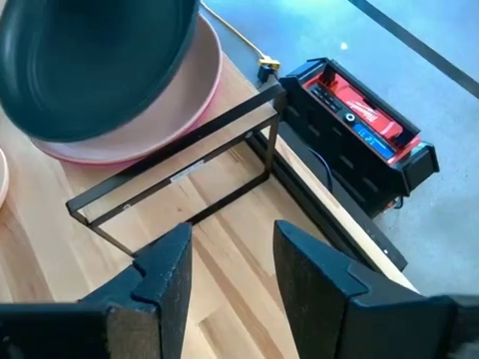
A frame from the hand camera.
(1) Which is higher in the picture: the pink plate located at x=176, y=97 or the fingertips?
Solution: the pink plate located at x=176, y=97
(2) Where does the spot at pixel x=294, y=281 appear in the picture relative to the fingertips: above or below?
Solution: below
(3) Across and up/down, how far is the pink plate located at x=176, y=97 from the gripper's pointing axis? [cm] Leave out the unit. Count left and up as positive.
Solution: +3.5, +2.3
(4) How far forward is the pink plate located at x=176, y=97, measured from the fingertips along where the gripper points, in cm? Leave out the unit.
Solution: 20.1
